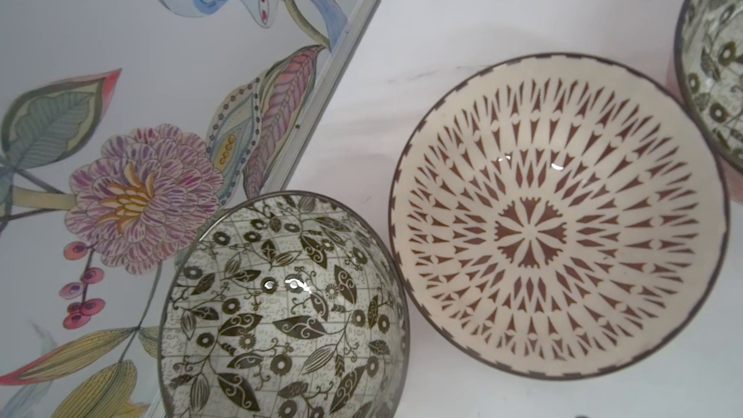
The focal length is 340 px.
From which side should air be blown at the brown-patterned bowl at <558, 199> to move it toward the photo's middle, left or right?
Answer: right
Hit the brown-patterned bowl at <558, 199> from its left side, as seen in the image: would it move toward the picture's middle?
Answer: no
